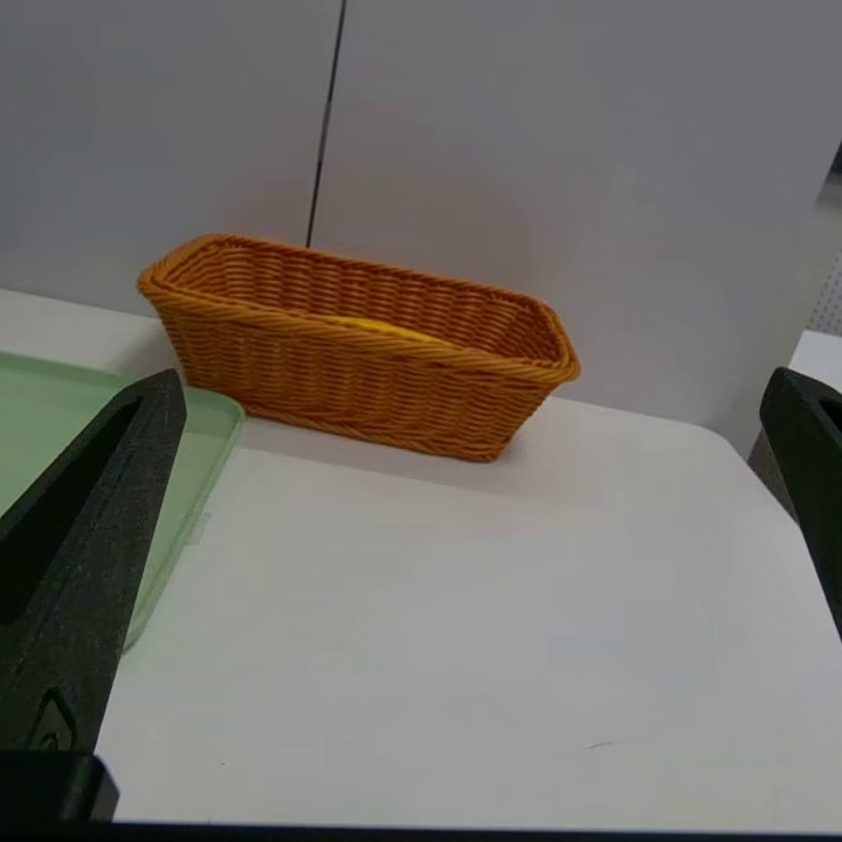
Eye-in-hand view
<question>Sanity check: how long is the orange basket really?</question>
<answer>0.257 m</answer>
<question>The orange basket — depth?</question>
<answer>0.476 m</answer>
